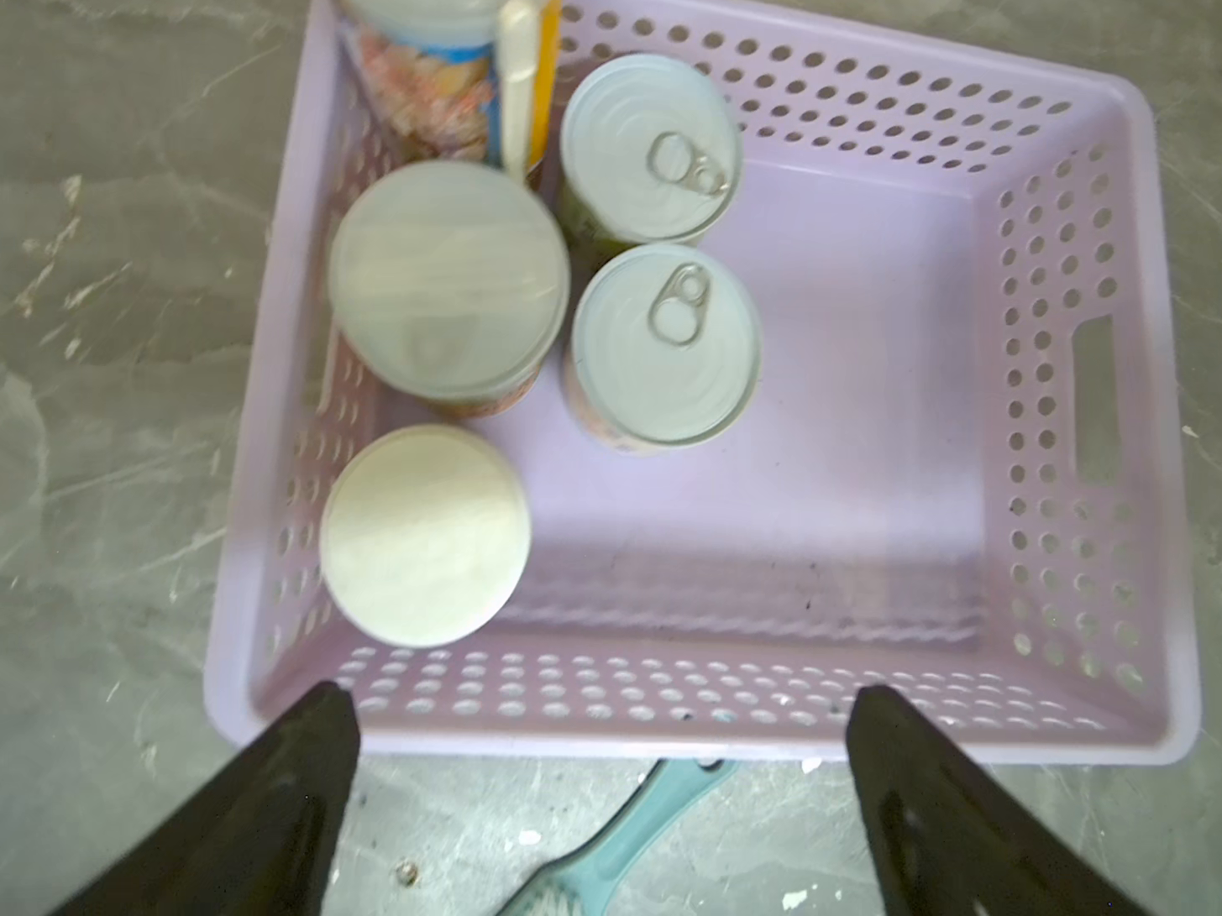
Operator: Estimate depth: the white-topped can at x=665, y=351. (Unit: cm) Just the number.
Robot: 21.6
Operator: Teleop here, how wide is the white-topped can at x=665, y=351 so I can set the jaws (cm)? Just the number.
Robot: 7.6
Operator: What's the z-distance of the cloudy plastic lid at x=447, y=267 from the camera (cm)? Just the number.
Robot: 18.1
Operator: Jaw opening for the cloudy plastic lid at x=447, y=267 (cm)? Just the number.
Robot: 7.5
